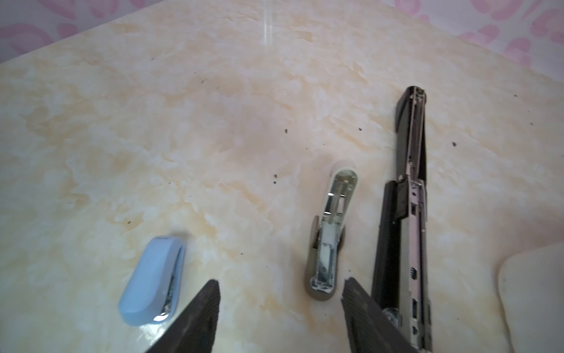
Point (x=359, y=248) — depth?
0.195 m

Pick the nearer of point (x=365, y=87) and point (x=164, y=207).
point (x=164, y=207)

Work out how far point (x=484, y=139) is from the camera's viewpoint.
0.266 m

So which is further, point (x=328, y=121) or point (x=493, y=85)?
point (x=493, y=85)

Compute the depth of point (x=316, y=147) in camera coordinates.
0.247 m

Work out how far point (x=328, y=121) is from point (x=484, y=139).
0.212 m

